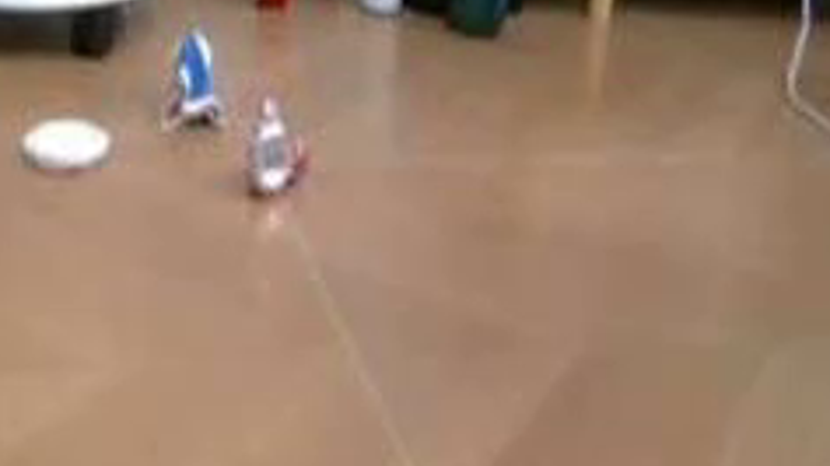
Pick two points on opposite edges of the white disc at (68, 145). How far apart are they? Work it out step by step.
Physical size ~ 9.3 cm
Opposite edges: (22, 145), (110, 145)
Apparent size = 110 - 22 = 88 px
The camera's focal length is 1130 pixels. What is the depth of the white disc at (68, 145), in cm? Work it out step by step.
Distance = focal length * physical size / apparent size = 1130 * 9.3 / 88 = 119.4 cm
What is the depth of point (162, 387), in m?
0.870
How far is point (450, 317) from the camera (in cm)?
99.3
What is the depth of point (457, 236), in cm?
113.2
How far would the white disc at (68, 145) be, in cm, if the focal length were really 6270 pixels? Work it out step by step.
Distance = focal length * physical size / apparent size = 6270 * 9.3 / 88 = 662.6 cm
